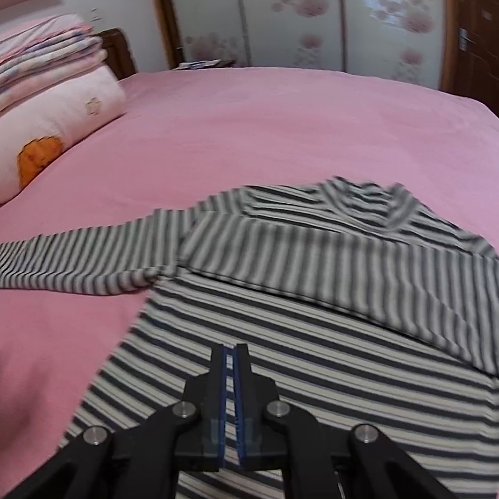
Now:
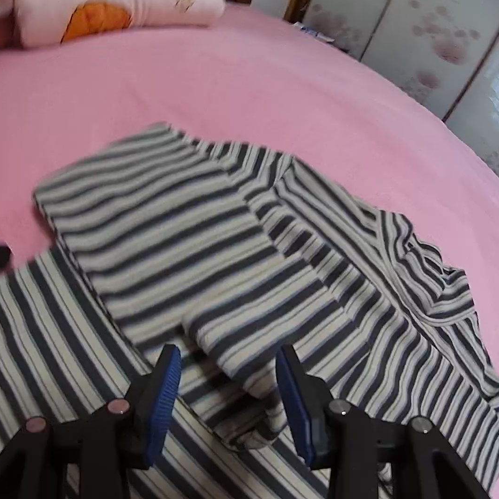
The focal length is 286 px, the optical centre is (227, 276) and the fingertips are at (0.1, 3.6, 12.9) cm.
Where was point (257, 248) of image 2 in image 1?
[255, 253]
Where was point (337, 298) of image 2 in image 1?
[317, 252]
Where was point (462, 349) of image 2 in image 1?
[426, 232]
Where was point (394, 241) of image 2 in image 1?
[338, 197]
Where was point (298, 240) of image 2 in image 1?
[276, 233]
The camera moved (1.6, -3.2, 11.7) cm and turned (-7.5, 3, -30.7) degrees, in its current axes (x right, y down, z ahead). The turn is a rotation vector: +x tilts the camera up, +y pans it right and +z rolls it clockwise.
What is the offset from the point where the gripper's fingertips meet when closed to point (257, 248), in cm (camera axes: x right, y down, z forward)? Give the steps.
Same point in image 1: (255, 253)
Lens distortion: too large to triangulate
Estimated depth: about 21.0 cm
Right of the camera = (x - centre x) * depth / focal length = (257 - 227) * 21.0 / 286 = 2.2 cm
Down from the camera = (y - centre y) * depth / focal length = (248 - 276) * 21.0 / 286 = -2.1 cm
Offset = (right, down, depth) - fingertips = (2.2, -2.1, 21.0) - (0.1, 3.6, 12.9) = (2.1, -5.7, 8.1) cm
Between the fingers? no
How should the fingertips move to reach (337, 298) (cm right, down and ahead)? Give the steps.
Same point in image 1: (317, 252)
Lens distortion: small
Without the rotation = (317, 252) rotated by (7.5, -3, 30.7) degrees = (312, 262)
Parallax in y = 262 - 298 = -36 px
Pixels from centre = 262 - 276 = -14 px
Depth = (focal length * move down - pixels from centre * move ahead) / parallax = (286 * (-3.2) - (-14) * 11.7) / (-36) = (-915.2 - (-163.8)) / (-36) = -751.4 / (-36) = 20.9 cm
Right of the camera: about 8.5 cm
Down from the camera: about 1.7 cm
Offset = (right, down, depth) - fingertips = (8.5, 1.7, 20.9) - (0.1, 3.6, 12.9) = (8.4, -1.9, 8.0) cm
Between the fingers? no
